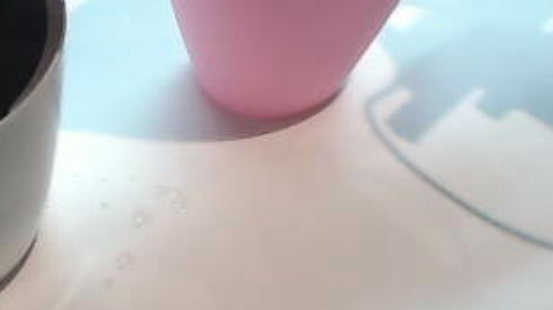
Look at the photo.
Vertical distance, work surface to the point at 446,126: 0 millimeters
